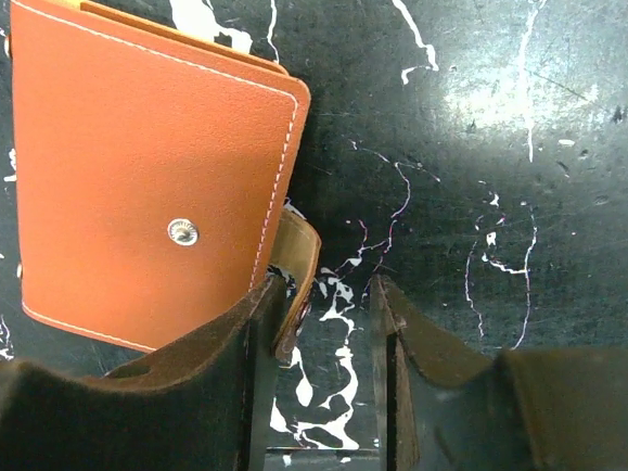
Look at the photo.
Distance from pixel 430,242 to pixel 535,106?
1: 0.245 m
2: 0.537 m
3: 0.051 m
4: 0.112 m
3

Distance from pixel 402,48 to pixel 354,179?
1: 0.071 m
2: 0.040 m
2

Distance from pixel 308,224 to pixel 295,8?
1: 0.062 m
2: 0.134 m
1

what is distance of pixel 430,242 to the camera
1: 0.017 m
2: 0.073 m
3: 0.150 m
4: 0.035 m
3

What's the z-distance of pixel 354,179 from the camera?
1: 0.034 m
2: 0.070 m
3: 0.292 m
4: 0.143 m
4

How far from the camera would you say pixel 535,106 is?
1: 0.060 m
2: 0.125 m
2

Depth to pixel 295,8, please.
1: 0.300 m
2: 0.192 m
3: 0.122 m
3

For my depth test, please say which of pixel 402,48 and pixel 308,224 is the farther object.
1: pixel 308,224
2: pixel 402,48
1

